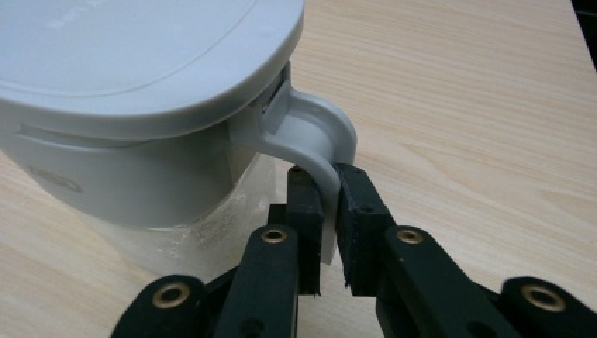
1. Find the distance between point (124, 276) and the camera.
The z-distance from the camera to point (124, 276) is 14.9 centimeters.
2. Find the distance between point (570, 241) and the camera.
The z-distance from the camera to point (570, 241) is 16.8 centimeters.
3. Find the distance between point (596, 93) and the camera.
The z-distance from the camera to point (596, 93) is 24.8 centimeters.
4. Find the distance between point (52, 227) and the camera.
The z-distance from the camera to point (52, 227) is 16.3 centimeters.
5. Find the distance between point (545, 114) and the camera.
The z-distance from the camera to point (545, 114) is 23.0 centimeters.
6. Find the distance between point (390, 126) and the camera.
The z-distance from the camera to point (390, 126) is 21.7 centimeters.
